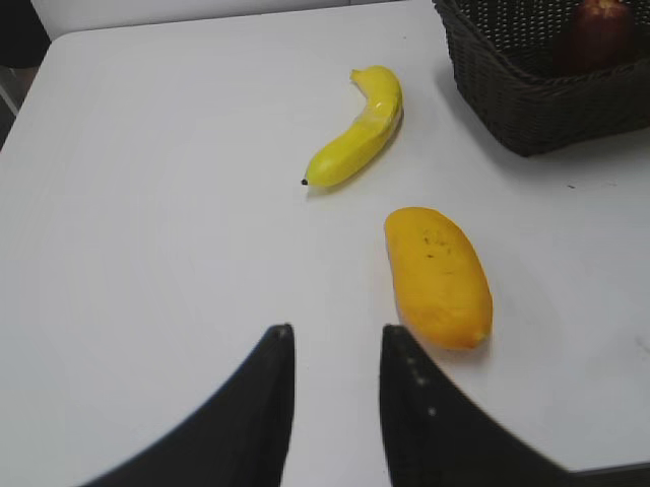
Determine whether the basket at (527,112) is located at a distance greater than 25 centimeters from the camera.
yes
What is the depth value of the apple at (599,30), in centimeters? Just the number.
45.9
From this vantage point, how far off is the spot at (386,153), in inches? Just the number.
18.2
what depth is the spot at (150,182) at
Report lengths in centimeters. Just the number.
45.0
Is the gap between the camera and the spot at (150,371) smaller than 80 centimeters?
yes
